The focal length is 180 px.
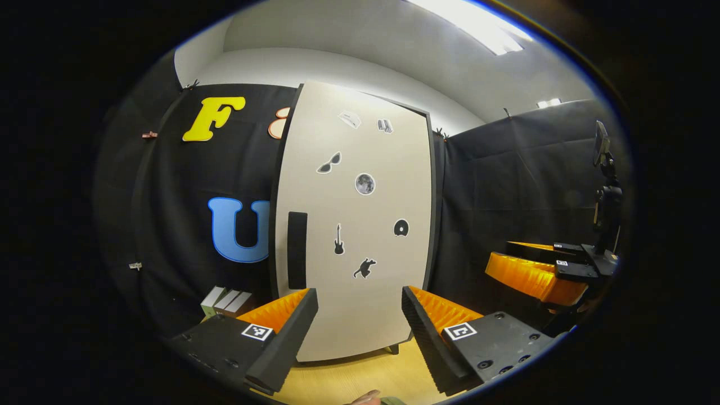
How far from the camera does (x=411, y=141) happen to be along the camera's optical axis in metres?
0.461

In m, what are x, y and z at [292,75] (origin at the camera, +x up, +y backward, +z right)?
(1.028, -0.886, -0.458)

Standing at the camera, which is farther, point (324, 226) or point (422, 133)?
point (422, 133)

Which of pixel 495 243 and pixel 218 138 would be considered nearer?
pixel 218 138

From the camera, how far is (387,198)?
428 mm

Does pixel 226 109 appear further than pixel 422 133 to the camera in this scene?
Yes

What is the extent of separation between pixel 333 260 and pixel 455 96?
2394 mm

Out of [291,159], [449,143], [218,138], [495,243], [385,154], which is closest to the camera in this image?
[291,159]

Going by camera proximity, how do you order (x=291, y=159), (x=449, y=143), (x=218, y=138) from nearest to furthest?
(x=291, y=159)
(x=218, y=138)
(x=449, y=143)

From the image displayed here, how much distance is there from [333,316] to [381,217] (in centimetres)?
30.3

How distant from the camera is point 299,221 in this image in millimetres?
342

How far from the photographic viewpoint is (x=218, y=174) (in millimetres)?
647

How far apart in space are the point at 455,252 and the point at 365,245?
0.946m

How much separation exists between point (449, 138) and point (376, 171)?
131.3 cm

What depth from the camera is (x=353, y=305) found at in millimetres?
375

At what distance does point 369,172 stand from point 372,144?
0.084 m

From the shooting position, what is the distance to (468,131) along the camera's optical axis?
3.698ft

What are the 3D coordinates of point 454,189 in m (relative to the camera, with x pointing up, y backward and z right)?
(0.132, -1.201, 0.719)

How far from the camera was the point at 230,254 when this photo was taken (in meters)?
0.641

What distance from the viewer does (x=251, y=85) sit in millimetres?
709

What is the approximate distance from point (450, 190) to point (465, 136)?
1.736 ft

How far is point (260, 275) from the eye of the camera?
27.08 inches

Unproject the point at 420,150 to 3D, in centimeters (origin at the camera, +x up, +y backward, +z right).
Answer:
(17.6, -46.9, 17.7)
